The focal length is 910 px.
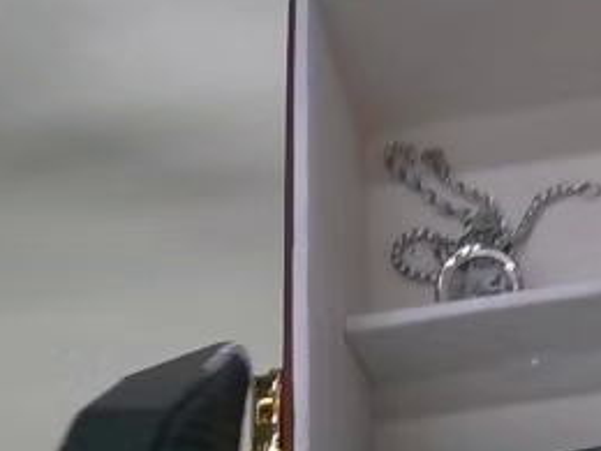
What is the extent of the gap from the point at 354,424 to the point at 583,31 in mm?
105

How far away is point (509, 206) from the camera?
0.715ft

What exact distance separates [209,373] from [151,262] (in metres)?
0.156

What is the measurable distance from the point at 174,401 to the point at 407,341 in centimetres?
10.6

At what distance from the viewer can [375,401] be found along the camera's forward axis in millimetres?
196

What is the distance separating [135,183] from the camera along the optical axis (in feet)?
0.863

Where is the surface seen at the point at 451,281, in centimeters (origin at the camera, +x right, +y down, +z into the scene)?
(3.5, 1.3, 20.8)

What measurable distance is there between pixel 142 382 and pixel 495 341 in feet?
0.351

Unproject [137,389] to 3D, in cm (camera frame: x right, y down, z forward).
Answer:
(-1.5, 1.6, 8.7)

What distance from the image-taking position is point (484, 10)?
0.675ft

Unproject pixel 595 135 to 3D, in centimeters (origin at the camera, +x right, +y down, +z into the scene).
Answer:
(7.3, -2.2, 21.9)

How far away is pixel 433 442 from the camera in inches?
7.45

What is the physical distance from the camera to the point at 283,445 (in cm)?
14.7

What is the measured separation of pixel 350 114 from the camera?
0.229m

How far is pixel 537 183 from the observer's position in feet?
0.719

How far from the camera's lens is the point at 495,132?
0.226m

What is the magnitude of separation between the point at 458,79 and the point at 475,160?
0.82 inches
